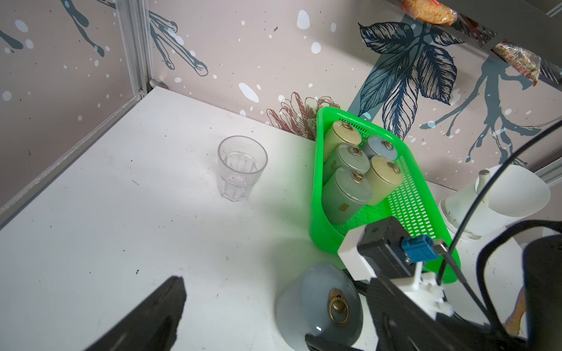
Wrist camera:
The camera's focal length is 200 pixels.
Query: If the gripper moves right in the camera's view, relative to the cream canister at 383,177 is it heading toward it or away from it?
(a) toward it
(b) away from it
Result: a
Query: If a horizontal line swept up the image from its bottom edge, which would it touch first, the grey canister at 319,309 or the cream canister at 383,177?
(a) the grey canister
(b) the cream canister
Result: a
